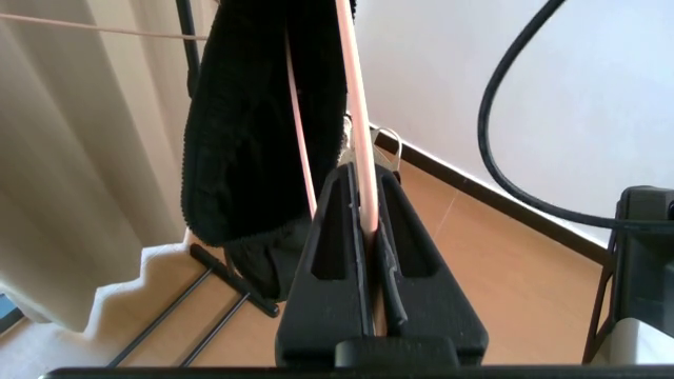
**What is the depth value of the spot at pixel <415, 23> (cm)? Use a full sentence.**
In camera coordinates, the spot at pixel <415, 23> has a depth of 130.9 cm.

**Range to the spot at pixel <191, 341> (cm)? Use a full sentence.**
The camera's distance to the spot at pixel <191, 341> comes out to 104.8 cm.

**Please tell me the depth of the spot at pixel <133, 358> as seen from the camera. Report lengths in cm. Use a full sentence.**
The camera is separated from the spot at pixel <133, 358> by 99.9 cm.

**Say whether the spot at pixel <63, 68> sits closer to the lens than the spot at pixel <506, 266> does. Answer yes or no.**
Yes.

